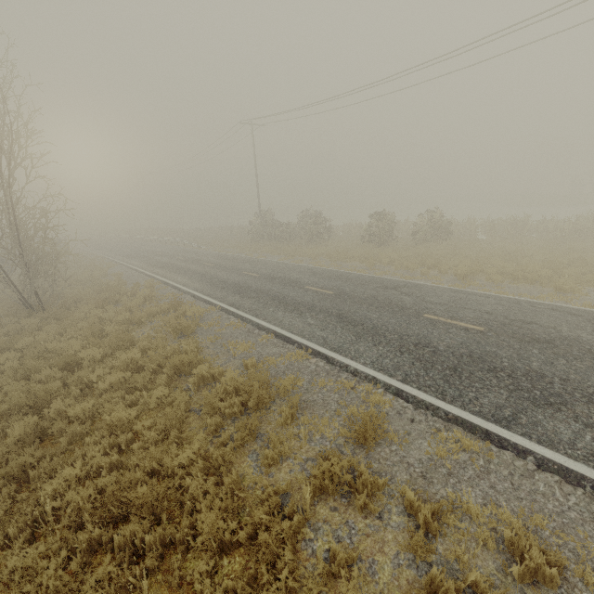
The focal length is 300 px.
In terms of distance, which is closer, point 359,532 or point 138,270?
point 359,532

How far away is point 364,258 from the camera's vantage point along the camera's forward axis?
65.7 feet

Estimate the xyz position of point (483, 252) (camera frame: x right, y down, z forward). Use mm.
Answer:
(10916, -2586, 17422)

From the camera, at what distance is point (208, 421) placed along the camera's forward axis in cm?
596

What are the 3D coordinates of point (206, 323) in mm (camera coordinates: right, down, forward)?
(-3528, 1031, 11578)

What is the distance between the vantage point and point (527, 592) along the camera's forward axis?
10.5ft

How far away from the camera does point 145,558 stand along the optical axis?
3990mm

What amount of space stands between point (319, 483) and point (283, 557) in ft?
3.46

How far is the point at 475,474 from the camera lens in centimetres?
455

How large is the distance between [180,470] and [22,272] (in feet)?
45.2

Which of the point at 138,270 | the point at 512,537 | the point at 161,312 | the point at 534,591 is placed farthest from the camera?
the point at 138,270

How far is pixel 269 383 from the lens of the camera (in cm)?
732

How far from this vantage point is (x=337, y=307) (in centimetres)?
1109

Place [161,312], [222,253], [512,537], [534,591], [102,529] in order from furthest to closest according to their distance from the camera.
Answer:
[222,253], [161,312], [102,529], [512,537], [534,591]

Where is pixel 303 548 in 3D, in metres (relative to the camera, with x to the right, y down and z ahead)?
(0.08, 3.28, 3.87)

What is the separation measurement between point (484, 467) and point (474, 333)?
14.3ft

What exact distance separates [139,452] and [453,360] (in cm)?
689

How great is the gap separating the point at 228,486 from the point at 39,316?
14.5m

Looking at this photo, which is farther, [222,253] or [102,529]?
[222,253]

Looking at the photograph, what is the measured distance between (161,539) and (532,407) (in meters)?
6.47

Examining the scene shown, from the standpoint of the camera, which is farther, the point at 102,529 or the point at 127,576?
the point at 102,529

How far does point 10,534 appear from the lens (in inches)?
167

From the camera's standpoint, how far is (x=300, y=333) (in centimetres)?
949
